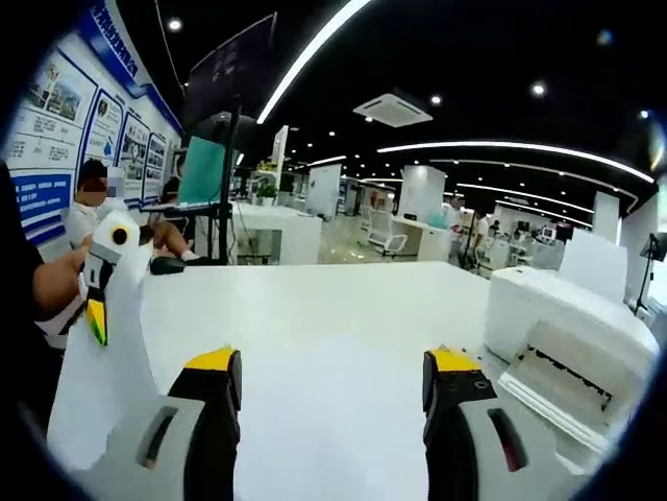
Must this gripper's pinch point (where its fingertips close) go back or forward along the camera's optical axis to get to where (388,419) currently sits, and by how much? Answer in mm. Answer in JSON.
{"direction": "forward", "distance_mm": 51}

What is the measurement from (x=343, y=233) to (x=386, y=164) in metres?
2.083

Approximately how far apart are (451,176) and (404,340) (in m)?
6.154

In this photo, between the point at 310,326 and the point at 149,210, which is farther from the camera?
the point at 149,210

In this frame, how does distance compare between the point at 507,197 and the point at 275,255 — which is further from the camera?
the point at 507,197

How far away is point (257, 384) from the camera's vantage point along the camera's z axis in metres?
0.207

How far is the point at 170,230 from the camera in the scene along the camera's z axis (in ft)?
3.811

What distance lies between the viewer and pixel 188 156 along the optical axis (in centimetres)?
57.2

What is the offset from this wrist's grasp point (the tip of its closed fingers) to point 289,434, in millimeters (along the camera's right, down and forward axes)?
(-51, 113, 23)

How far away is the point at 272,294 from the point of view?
0.435 meters

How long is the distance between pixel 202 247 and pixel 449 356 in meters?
1.881

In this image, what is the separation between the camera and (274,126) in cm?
429.8

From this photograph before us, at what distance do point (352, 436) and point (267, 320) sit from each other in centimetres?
23.3

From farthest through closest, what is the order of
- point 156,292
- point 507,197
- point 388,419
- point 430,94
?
point 507,197 > point 430,94 > point 156,292 > point 388,419

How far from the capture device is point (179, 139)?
3679mm

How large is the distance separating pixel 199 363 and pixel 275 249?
2.071m

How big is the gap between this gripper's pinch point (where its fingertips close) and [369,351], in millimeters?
198

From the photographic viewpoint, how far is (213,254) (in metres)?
1.586

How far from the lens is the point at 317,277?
0.573 m

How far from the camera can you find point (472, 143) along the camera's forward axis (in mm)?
3143

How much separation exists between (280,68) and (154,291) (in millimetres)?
3161

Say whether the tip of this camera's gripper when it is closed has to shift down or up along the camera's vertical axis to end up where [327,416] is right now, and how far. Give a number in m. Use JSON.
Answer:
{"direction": "down", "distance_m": 0.111}

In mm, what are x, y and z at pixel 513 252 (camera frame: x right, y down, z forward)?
(3933, -42, 3568)

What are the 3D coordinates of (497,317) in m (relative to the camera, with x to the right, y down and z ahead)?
(0.258, 0.099, 0.260)

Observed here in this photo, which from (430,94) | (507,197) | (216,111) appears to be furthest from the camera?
(507,197)

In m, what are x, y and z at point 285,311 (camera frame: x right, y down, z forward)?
(-0.085, 0.104, 0.382)
